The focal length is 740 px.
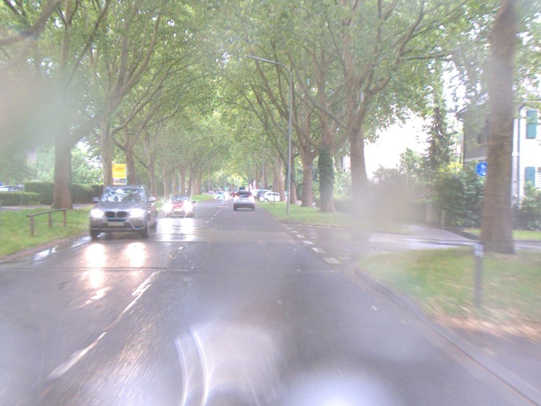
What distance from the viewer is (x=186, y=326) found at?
27.1 feet

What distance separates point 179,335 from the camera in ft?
25.5

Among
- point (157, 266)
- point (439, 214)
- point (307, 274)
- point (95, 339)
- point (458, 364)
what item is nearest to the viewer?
point (458, 364)

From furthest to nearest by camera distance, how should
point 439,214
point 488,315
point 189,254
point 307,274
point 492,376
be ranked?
point 439,214 → point 189,254 → point 307,274 → point 488,315 → point 492,376

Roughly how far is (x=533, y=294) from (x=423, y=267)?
10.9 ft

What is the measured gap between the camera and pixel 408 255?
1667 cm

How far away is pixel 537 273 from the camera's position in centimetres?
1276

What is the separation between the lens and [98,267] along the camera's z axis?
14.4 meters

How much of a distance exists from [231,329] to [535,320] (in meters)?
3.50

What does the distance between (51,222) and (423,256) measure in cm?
1568

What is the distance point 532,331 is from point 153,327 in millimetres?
4177

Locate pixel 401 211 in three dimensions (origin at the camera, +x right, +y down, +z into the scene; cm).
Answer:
(853, 56, 4834)

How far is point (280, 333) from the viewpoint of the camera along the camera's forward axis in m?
8.10

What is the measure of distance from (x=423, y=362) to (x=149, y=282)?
6.21 m

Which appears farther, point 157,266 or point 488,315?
point 157,266

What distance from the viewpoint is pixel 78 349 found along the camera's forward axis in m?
6.98

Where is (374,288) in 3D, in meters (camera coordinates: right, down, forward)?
(1.69, 1.31, 12.02)

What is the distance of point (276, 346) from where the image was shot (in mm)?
7288

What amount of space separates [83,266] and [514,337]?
896 cm

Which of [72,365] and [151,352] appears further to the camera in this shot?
[151,352]

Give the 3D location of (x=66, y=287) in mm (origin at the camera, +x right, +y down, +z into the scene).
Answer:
(-3134, 1234, 11377)

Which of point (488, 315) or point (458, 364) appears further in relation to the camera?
point (488, 315)

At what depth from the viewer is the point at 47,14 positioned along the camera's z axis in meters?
25.6
